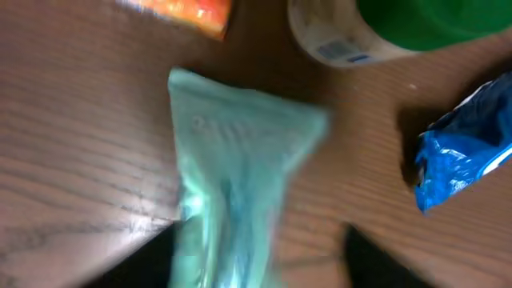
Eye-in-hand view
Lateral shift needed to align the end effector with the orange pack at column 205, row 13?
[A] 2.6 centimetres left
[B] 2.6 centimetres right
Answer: A
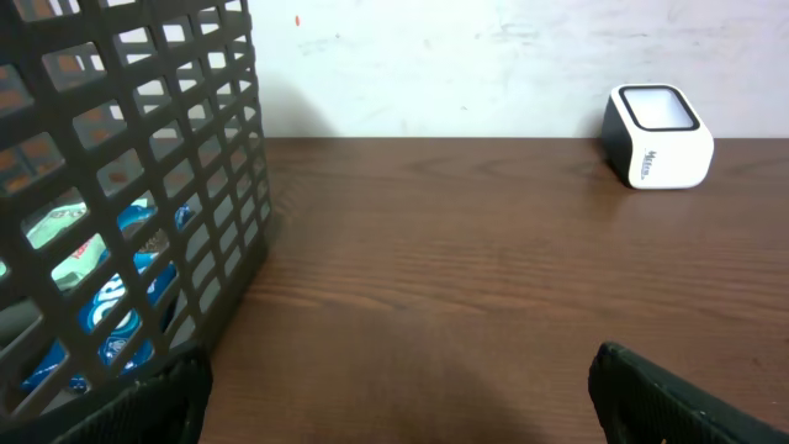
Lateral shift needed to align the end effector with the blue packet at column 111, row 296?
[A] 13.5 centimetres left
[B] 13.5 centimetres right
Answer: A
